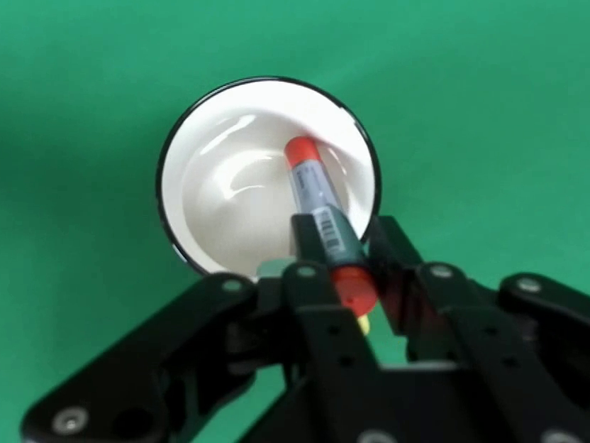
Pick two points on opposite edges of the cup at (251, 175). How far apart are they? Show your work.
Real size ≈ 9.3 cm
Endpoints: (159, 209), (363, 135)
Apparent size = √((363 - 159)² + (209 - 135)²) = 217 px
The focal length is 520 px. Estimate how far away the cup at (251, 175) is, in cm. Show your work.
Distance from the camera = focal length · real size / apparent size = 520 · 9.3 / 217 = 22.3 cm
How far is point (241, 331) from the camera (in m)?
0.118
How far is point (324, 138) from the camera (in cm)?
23.3
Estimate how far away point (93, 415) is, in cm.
8.3
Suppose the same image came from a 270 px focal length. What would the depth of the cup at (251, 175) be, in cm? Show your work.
Distance from the camera = focal length · real size / apparent size = 270 · 9.3 / 217 = 11.6 cm
